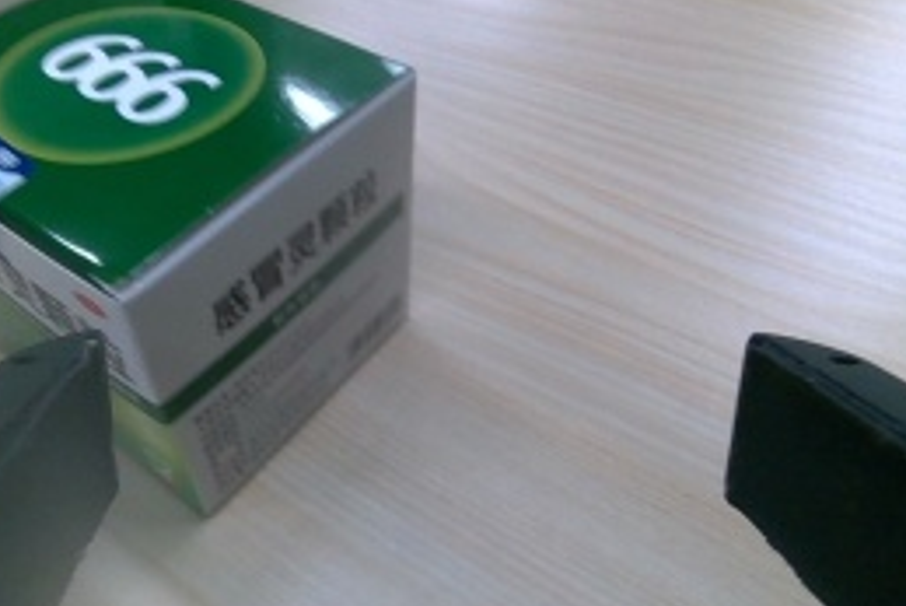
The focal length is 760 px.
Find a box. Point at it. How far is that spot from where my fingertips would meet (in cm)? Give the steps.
Where the fingertips would meet: at (412, 366), depth ≈ 11.2 cm
Box: at (152, 201), depth ≈ 12.5 cm
Forward = object depth − fingertip depth = 12.5 − 11.2 = 1.3 cm
Right of the fingertips ≈ -4.2 cm
Down from the fingertips ≈ -2.6 cm
Straight-line distance = √(forward² + right² + down²) = √(1.3² + (-4.2)² + (-2.6)²) = 5.1 cm
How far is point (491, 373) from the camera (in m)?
0.194
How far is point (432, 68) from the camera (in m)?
0.282
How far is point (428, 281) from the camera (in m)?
0.214
